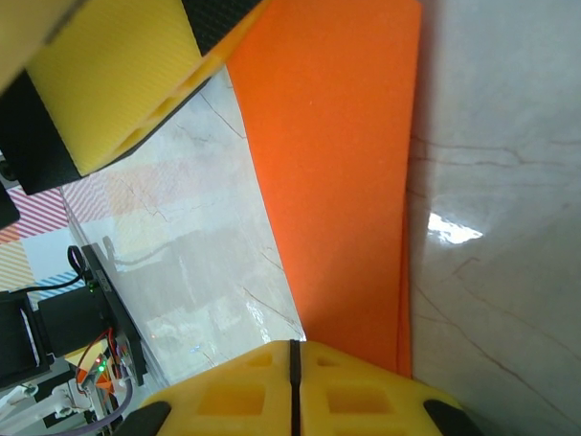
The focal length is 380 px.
Looking at this photo, what's the depth of point <370, 19>? -> 2.2 in.
Okay, how far behind point <324, 100> does point <269, 246> sit? -> My estimate is 1.3 in.
Find the depth of point <340, 327>. -> Around 3.2 in.
Point <232, 327> and point <59, 194>: which of them is farther from the lens? -> I think point <59, 194>.
depth of point <161, 410> -> About 2.4 in.
Not the pixel distance, the real one: how far is point <269, 246> from point <324, 100>? -> 1.8 in or so.
